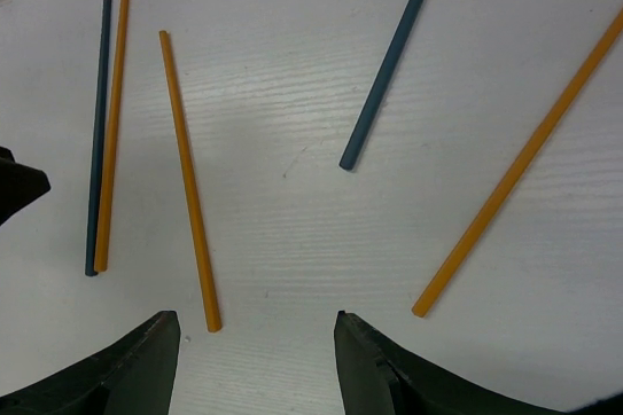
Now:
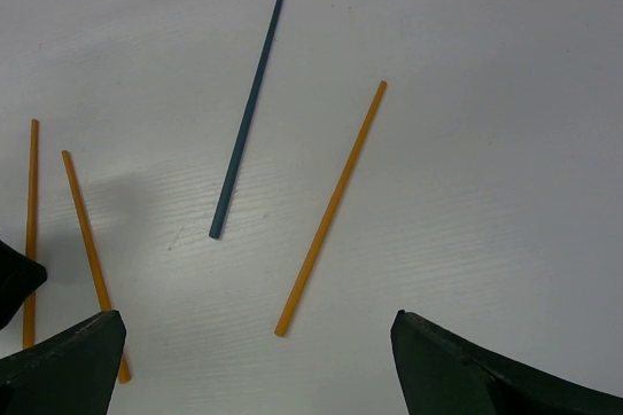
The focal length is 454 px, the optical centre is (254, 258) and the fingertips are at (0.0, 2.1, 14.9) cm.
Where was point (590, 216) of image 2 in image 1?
out of view
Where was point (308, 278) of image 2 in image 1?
[474, 245]
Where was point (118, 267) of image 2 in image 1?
[218, 192]
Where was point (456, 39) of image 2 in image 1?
out of view
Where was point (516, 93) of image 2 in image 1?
out of view
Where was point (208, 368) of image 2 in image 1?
[315, 335]
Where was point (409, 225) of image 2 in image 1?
out of view
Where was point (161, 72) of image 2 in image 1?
out of view
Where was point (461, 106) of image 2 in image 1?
out of view
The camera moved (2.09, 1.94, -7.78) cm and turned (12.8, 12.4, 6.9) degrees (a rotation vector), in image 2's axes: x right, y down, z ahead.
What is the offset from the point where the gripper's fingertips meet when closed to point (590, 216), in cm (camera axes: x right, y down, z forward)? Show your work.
In image 1: out of view, so can't triangulate
Depth ≈ 27.0 cm
Right of the camera ≈ 20.3 cm
Down from the camera ≈ -2.6 cm
Offset = (right, down, depth) - fingertips = (20.3, -2.6, 27.0) - (0.0, 2.1, 14.9) = (20.3, -4.7, 12.1) cm
Between the fingers? no
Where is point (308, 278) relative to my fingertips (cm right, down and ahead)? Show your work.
In image 1: (474, 245)
Lens distortion: small
Corrected for the turn = (474, 245) rotated by (-12.8, -12.4, -6.9) degrees = (367, 326)
Parallax in x = 367 - 308 = 59 px
Pixels from centre = 367 - 254 = 113 px
Depth = (focal length * move right - pixels from centre * move ahead) / parallax = (454 * 2.09 - 113 * (-7.78)) / 59 = (948.86 - (-879.14)) / 59 = 1828 / 59 = 31.0 cm
Right of the camera = (x - centre x) * depth / focal length = (308 - 254) * 31.0 / 454 = 3.7 cm
Down from the camera = (y - centre y) * depth / focal length = (278 - 258) * 31.0 / 454 = 1.4 cm
Offset = (right, down, depth) - fingertips = (3.7, 1.4, 31.0) - (0.0, 2.1, 14.9) = (3.7, -0.7, 16.1) cm
Between the fingers? no
